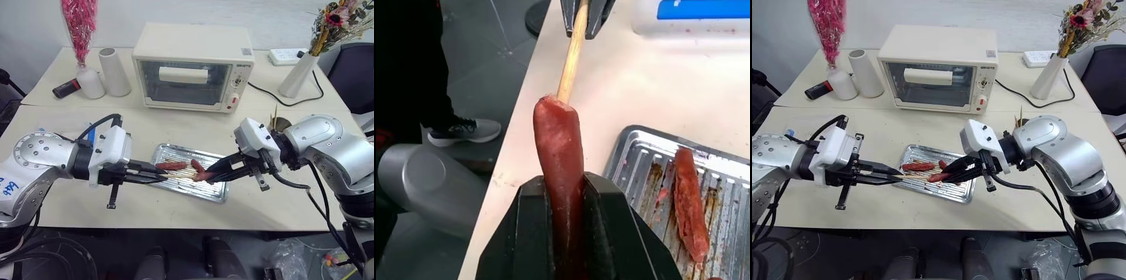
Prompt: Does the blue clip near (718, 6) fall at a range of less than 80 cm from the camera?
Response: yes

Prompt: What distance separates the reddish-brown sausage near (558, 154) from the camera? Round it.
Response: I'd say 8 cm.

Prompt: Guess how far the point at (689, 22) is from the lens. Round it.
Response: Around 38 cm.

Prompt: From the camera's point of view, is the point at (456, 175) or the point at (644, 212) farther away?
Response: Probably the point at (456, 175).

Prompt: For this image, is the camera closer to the point at (442, 219) or not, when compared with the point at (665, 187)?
Response: no

Prompt: whether the point at (381, 235) is farther from the viewer than the point at (588, 231)
Response: yes

